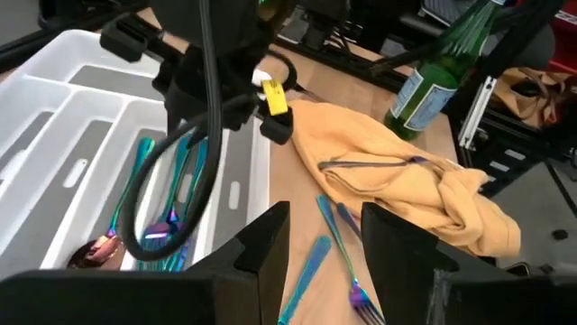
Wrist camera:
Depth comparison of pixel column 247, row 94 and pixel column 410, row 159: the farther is pixel column 410, row 159.
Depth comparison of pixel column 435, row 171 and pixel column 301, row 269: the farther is pixel column 435, row 171.
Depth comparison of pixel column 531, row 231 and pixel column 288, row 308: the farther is pixel column 531, row 231.
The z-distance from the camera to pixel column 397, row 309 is 77 mm.
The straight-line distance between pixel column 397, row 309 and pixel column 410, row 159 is 417 mm.
